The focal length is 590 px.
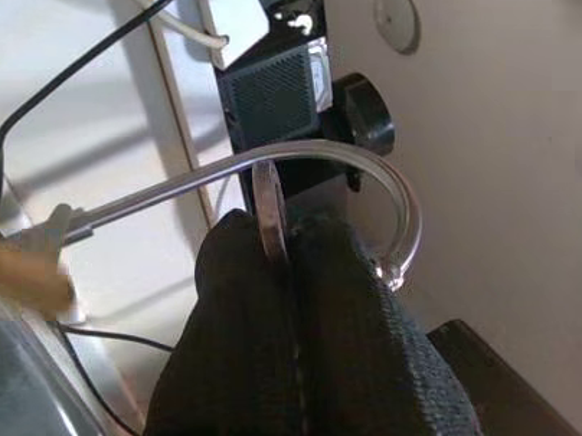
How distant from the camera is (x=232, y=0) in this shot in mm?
438

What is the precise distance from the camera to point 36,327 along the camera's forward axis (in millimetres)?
481

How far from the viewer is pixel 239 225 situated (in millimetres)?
90

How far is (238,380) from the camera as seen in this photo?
0.198 feet

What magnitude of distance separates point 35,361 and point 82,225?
13.3 centimetres

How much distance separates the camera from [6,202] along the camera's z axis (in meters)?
0.475

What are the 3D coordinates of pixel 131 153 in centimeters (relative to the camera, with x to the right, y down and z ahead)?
(-14.9, -6.0, 52.6)

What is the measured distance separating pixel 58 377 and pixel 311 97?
412mm

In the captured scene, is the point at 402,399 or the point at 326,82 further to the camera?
the point at 326,82

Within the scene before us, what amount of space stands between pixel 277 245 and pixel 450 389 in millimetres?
31

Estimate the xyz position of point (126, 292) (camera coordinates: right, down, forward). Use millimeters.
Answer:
(-181, 82, 619)

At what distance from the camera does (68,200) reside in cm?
52.3

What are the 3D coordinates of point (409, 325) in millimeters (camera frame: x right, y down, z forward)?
(14, 13, 72)

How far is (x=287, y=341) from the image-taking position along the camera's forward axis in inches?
2.65

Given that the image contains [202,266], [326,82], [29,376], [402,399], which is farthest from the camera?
[326,82]

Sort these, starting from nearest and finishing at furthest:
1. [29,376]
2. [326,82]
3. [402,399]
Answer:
1. [402,399]
2. [29,376]
3. [326,82]

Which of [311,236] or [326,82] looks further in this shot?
[326,82]

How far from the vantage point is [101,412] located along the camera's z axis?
0.606 m

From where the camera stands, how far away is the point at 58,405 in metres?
0.508

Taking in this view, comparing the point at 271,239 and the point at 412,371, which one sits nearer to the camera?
the point at 412,371

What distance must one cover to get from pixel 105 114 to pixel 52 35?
3.28 inches

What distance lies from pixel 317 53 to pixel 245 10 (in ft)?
0.763

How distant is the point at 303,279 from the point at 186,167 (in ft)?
1.641
